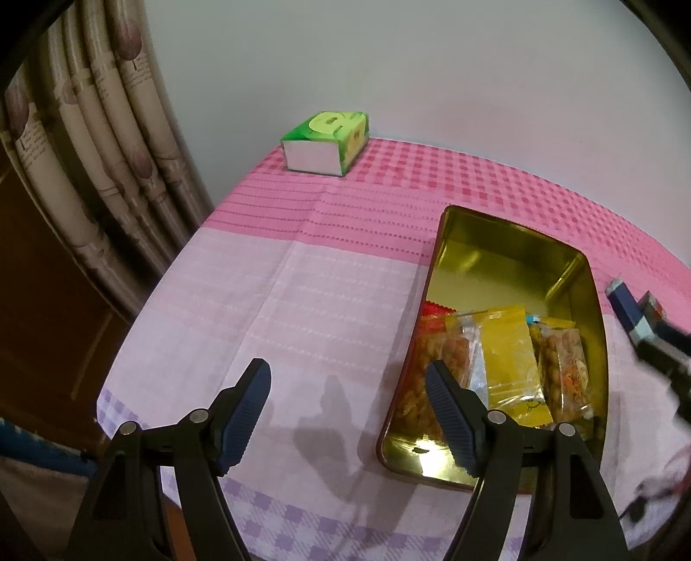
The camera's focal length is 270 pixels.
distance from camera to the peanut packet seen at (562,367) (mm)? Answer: I'd estimate 142 mm.
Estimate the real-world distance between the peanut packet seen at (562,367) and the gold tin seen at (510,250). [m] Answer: My estimate is 0.146 m.
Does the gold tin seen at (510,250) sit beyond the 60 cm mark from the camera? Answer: no
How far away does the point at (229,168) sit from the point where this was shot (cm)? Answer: That's 60.5 cm.
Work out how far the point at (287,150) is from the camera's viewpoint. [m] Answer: About 0.347 m from the camera.
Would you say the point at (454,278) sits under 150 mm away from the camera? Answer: no
